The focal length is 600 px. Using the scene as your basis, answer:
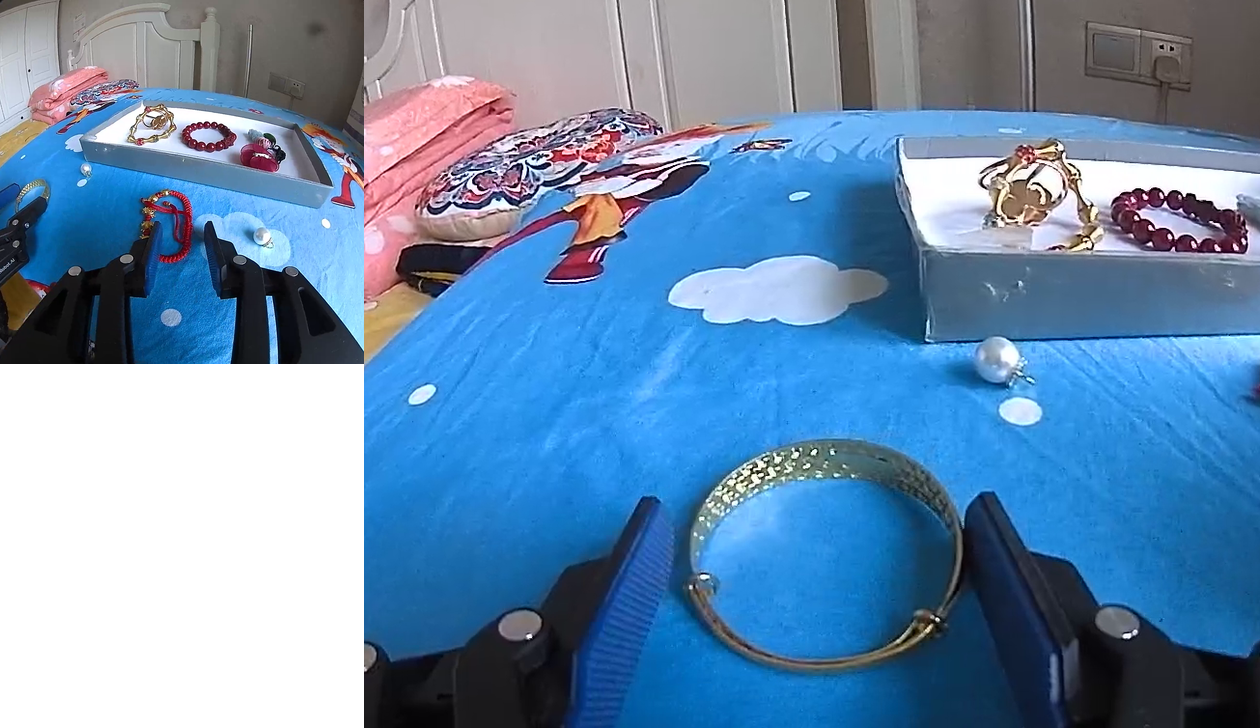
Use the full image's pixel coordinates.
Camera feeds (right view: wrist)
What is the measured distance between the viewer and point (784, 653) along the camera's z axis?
0.357ft

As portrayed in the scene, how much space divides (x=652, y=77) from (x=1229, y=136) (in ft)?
3.017

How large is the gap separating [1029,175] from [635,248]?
0.685 feet

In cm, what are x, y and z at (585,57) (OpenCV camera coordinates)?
(-43.8, -58.5, 97.7)

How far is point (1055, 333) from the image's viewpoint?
190 mm

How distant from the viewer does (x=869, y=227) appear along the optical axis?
0.954 feet

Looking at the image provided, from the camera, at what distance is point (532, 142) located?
77.3 centimetres

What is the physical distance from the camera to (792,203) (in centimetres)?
33.3

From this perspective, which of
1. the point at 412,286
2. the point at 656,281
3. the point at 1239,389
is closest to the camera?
the point at 1239,389

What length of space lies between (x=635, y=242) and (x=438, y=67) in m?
1.288

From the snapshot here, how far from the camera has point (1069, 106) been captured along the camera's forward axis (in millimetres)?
814

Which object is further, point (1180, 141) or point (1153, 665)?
point (1180, 141)

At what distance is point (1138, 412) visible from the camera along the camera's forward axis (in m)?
0.157

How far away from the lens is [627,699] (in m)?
0.101

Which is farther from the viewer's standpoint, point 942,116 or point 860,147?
point 942,116

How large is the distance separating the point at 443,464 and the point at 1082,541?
186 millimetres

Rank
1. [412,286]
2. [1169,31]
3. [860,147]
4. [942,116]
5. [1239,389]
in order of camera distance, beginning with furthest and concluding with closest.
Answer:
[412,286]
[1169,31]
[942,116]
[860,147]
[1239,389]

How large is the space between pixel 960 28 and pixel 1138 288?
0.812 m

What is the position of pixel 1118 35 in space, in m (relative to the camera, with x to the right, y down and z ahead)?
(0.470, -0.504, 0.723)

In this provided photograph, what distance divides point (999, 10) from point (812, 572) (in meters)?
0.919

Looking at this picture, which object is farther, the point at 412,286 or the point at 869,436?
the point at 412,286

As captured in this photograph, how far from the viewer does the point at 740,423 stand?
0.171 m

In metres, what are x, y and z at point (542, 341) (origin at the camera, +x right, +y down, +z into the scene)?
(-0.110, -0.009, 0.226)
